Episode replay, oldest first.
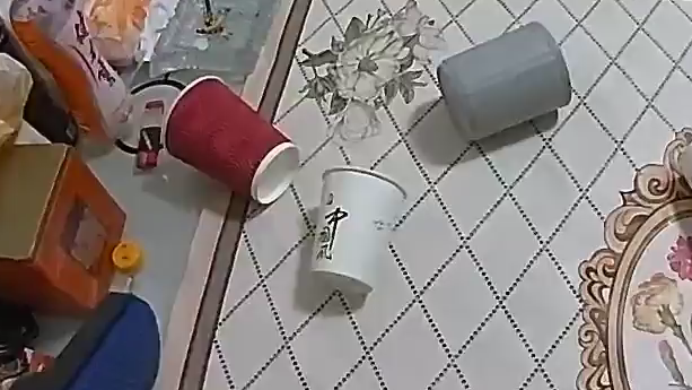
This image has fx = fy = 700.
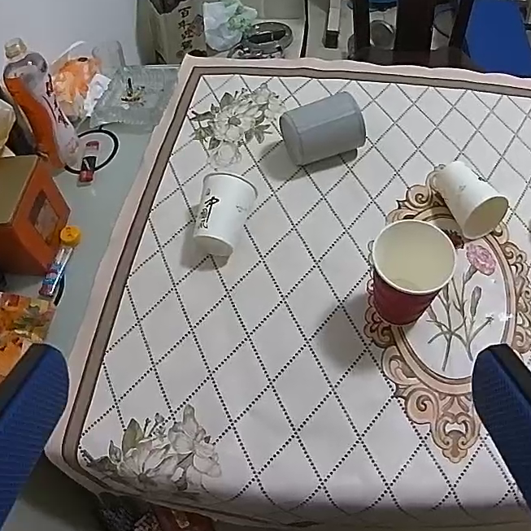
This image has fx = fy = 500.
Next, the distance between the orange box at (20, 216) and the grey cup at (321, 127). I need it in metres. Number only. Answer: 0.407
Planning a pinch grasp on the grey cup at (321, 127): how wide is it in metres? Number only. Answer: 0.078
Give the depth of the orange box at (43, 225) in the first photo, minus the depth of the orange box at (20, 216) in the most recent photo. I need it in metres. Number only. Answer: -0.079
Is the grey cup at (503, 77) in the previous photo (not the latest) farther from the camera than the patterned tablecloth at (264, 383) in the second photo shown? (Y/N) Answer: Y.
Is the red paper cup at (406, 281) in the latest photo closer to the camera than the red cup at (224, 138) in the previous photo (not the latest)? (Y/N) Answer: Y.
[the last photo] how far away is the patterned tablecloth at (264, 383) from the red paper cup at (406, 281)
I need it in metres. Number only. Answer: 0.188
